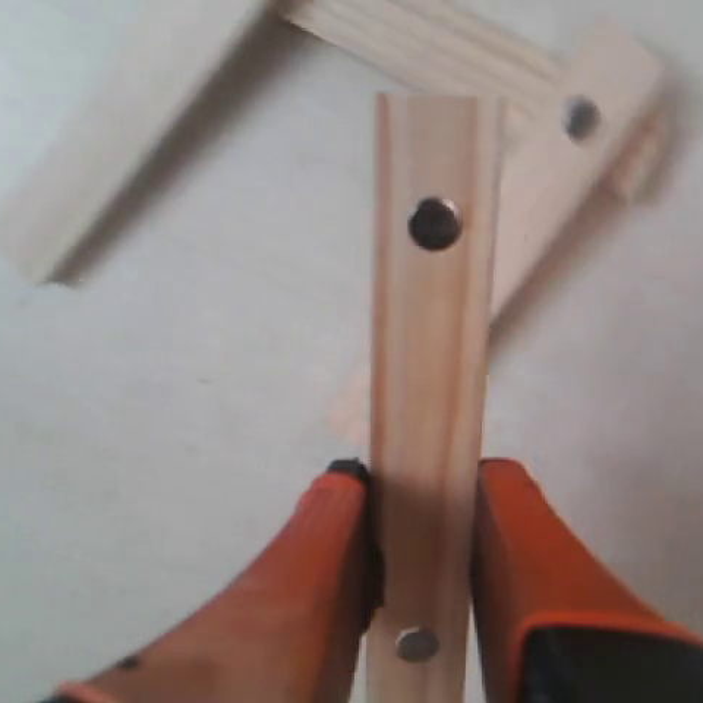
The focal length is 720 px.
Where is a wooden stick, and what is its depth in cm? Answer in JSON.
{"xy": [438, 145], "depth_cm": 8.6}
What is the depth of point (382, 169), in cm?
8.7
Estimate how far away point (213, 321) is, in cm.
17.2
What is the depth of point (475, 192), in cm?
8.8
